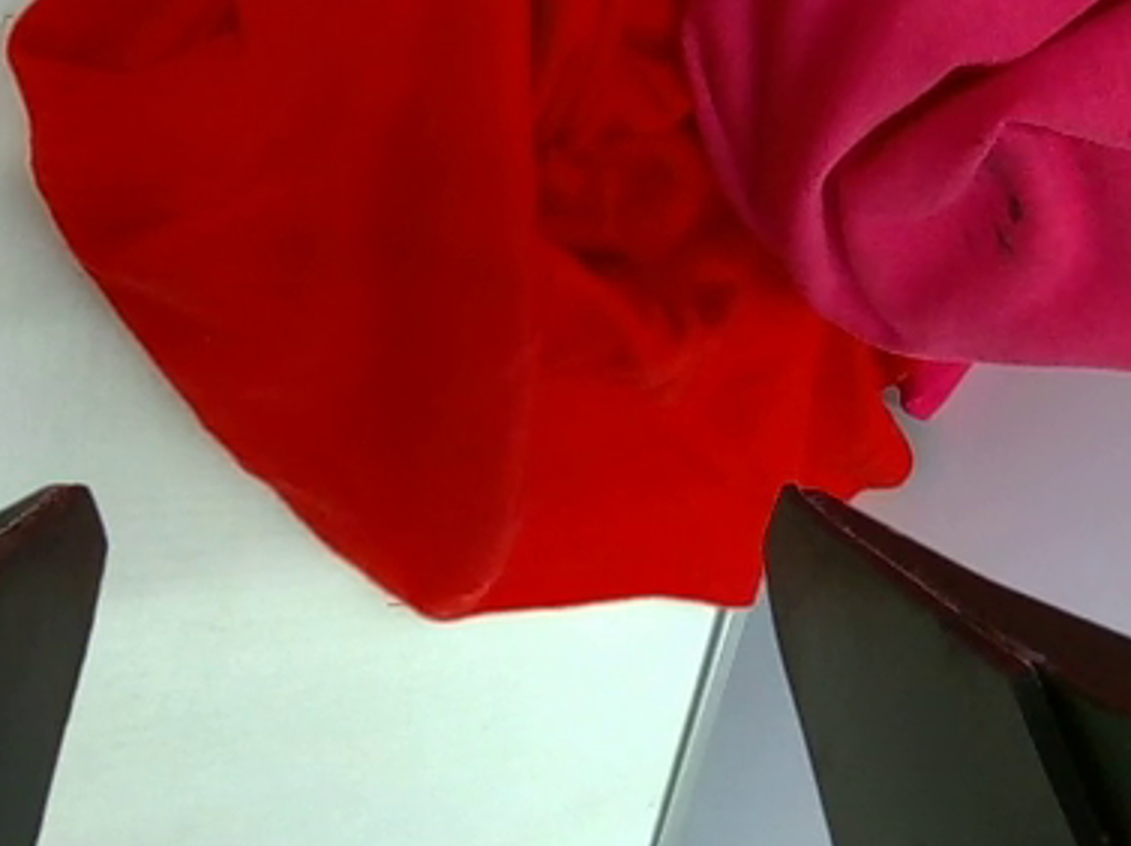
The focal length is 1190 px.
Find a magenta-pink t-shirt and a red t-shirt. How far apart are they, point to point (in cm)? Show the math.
Magenta-pink t-shirt: at (1036, 28), depth ≈ 18.4 cm
Red t-shirt: at (409, 235), depth ≈ 20.3 cm
Gap in the image plane ≈ 10.3 cm
Depth gap = 20.3 - 18.4 = 1.9 cm
Straight-line distance = sqrt(gap in the image plane^2 + depth gap^2) = sqrt(10.3^2 + 1.9^2) = 10.5 cm
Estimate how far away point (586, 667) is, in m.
0.341
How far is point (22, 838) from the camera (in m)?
0.123
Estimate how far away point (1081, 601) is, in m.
0.342
